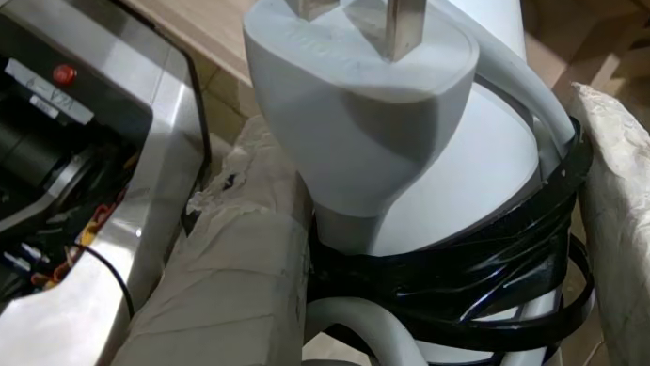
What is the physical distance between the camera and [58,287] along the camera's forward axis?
86.7cm

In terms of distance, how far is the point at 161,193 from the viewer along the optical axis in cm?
86.4

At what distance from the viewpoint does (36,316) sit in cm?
86.8

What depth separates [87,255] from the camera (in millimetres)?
862

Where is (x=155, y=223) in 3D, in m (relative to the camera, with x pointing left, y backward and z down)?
(0.231, -0.874, 0.054)

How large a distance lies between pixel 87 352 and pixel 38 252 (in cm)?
15.1

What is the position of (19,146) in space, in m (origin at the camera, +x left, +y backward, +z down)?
(0.395, -0.834, -0.050)

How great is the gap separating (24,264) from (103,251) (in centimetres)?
11.3

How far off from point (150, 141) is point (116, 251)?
157 mm

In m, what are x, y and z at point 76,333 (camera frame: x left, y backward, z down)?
(0.331, -0.873, 0.201)

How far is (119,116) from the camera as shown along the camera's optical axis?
0.827 meters

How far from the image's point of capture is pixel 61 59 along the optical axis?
2.654ft

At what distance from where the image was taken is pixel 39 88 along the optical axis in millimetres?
808

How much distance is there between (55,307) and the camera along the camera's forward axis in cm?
86.8

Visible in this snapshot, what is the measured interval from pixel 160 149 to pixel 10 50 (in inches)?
8.65

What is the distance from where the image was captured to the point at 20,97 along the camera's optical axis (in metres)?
0.819
